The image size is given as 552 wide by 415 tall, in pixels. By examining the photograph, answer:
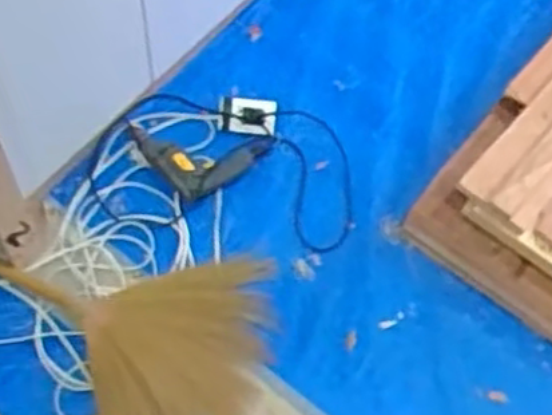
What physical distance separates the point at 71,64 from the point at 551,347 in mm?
1094

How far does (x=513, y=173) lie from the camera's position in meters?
1.710

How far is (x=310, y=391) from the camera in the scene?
165.8 centimetres

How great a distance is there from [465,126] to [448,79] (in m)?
0.130

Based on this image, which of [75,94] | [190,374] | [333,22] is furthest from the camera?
[333,22]

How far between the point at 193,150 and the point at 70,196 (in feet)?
0.874

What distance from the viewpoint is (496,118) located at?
6.106ft

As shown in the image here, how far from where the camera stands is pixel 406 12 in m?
2.120

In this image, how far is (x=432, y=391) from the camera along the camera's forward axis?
1680 millimetres

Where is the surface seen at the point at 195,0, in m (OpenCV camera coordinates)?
(-0.165, -0.424, 1.834)

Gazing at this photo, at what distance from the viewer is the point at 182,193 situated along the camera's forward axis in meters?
1.815

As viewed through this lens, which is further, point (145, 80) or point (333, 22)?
point (333, 22)

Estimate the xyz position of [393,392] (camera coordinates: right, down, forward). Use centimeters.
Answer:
(22.1, 34.7, 166.8)

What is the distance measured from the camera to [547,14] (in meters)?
2.139

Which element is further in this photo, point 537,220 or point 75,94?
point 75,94

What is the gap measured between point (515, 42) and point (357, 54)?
0.382 m

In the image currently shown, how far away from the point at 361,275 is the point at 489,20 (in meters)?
0.763

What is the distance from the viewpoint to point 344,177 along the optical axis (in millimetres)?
1866

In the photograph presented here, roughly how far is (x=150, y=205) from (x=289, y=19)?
0.581 metres

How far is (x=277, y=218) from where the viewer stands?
72.17 inches

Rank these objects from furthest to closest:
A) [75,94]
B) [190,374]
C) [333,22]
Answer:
[333,22]
[75,94]
[190,374]

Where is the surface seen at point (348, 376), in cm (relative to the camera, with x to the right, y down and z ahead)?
(13.6, 31.8, 167.6)
